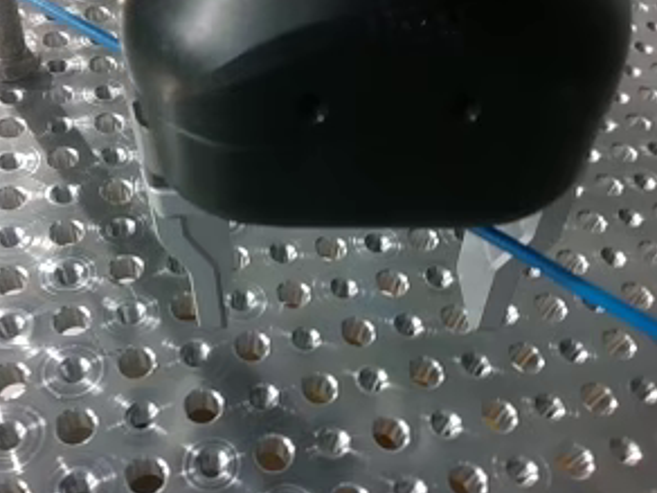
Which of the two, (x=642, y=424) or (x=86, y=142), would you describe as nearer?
(x=642, y=424)

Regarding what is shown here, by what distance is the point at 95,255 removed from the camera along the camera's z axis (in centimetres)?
18.0

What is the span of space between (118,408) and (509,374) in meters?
0.10

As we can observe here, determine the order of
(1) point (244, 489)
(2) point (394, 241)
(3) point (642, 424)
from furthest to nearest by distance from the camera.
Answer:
1. (2) point (394, 241)
2. (3) point (642, 424)
3. (1) point (244, 489)

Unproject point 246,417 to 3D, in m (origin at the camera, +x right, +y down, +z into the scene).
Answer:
(-0.019, 0.040, 0.159)

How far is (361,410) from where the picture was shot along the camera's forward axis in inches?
6.48

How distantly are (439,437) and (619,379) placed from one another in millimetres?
55

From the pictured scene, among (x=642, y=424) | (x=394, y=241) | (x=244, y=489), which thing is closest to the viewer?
(x=244, y=489)

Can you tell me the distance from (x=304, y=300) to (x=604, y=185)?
0.12 meters

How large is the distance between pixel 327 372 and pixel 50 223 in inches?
3.37

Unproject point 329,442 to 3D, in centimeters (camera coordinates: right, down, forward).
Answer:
(0.0, 4.6, 15.9)

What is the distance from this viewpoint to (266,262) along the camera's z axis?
18.8 centimetres

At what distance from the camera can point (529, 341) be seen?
0.19 metres

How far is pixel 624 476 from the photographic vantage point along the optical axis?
16.5cm

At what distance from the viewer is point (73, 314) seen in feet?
0.56

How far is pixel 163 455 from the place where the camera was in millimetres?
150

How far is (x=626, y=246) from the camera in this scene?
0.21m

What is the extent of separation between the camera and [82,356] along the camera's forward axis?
0.530 feet

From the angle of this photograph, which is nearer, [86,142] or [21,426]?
[21,426]

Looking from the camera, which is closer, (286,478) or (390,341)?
(286,478)

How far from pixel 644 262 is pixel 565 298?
0.03 m

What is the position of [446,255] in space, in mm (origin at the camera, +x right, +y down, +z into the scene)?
(34, 3, 200)

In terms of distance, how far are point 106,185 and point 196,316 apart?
0.05m
